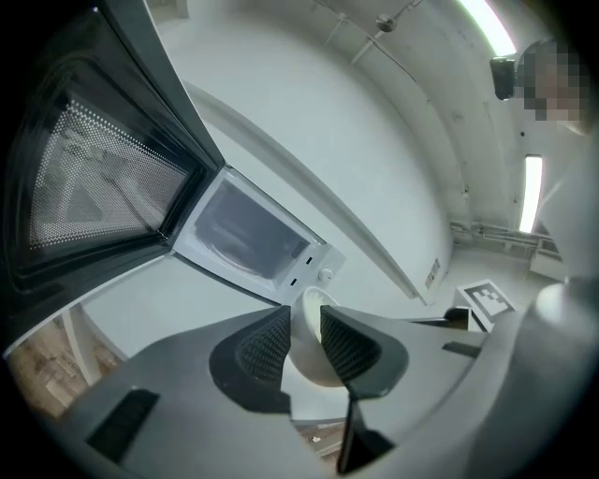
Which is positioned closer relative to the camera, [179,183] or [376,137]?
[179,183]

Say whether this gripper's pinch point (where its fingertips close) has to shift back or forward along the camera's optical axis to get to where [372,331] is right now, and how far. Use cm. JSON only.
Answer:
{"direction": "back", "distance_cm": 4.5}

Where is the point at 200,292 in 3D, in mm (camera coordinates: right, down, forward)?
(-207, 112, 247)

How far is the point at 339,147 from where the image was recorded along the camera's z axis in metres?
1.099

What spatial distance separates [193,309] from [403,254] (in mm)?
2095

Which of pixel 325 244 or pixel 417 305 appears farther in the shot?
pixel 417 305

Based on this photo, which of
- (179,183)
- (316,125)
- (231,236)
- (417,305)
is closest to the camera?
(179,183)

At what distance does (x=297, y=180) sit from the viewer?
1.188 metres

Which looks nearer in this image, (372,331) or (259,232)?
(372,331)

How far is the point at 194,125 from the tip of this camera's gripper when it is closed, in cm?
22.2

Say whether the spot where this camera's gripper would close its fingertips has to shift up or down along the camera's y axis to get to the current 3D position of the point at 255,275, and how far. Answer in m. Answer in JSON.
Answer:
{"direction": "down", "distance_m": 0.053}

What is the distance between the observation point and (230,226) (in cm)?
33.5

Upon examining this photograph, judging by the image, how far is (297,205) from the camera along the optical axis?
1217mm

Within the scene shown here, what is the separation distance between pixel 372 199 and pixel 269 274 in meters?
1.309

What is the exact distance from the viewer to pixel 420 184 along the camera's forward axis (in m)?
1.541

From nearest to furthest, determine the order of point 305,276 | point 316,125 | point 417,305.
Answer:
point 305,276, point 316,125, point 417,305

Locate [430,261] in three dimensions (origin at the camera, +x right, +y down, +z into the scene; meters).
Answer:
(2.320, 0.406, 1.969)

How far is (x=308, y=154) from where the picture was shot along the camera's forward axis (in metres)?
1.035

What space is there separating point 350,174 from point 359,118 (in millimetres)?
655

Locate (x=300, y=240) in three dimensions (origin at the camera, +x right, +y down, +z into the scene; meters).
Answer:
(0.001, 0.006, 0.389)

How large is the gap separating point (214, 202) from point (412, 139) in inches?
93.96

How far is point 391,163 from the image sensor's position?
1.307m

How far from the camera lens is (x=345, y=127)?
1.082 meters

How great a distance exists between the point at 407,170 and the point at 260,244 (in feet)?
6.490

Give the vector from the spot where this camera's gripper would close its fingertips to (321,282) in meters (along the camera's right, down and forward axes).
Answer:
(0.054, 0.074, 0.293)

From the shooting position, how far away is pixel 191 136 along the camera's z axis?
0.120 meters

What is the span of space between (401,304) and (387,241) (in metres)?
1.440
